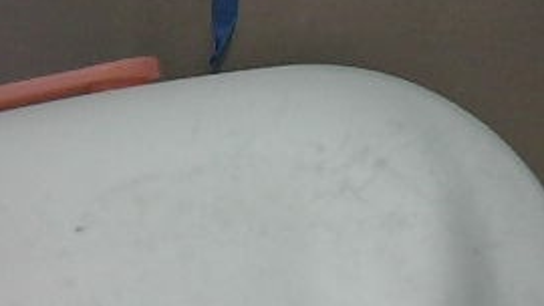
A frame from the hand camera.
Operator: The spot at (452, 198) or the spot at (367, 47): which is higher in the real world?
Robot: spot at (452, 198)
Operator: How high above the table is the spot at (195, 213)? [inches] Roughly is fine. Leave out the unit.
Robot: 7
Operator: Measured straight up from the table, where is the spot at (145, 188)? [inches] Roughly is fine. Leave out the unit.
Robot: 7
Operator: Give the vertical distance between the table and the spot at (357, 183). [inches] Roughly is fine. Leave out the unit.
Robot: 7
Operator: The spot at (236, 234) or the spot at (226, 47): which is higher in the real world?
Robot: spot at (236, 234)
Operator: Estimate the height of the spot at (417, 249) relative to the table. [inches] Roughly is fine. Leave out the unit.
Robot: 7
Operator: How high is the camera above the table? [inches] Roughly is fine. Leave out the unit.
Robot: 14
